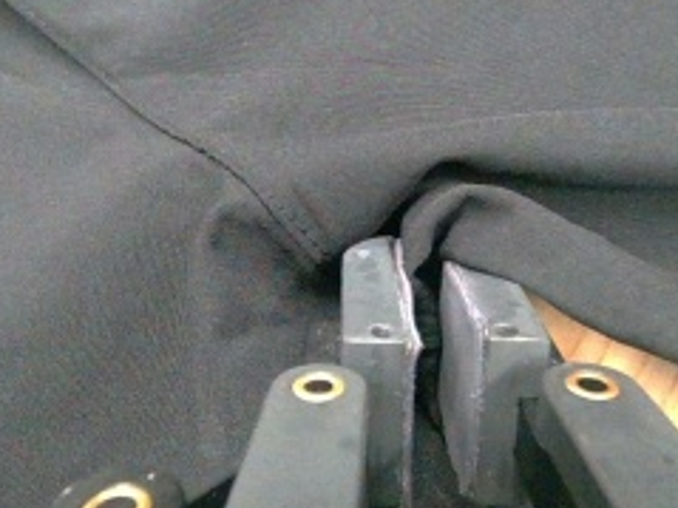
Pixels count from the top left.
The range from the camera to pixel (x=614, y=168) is 0.108 m.
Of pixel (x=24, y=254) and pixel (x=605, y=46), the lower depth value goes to pixel (x=24, y=254).
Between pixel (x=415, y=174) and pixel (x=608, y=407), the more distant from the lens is pixel (x=415, y=174).
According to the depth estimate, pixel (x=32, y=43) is 0.156 m from the camera.
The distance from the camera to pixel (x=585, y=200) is 0.119 m.
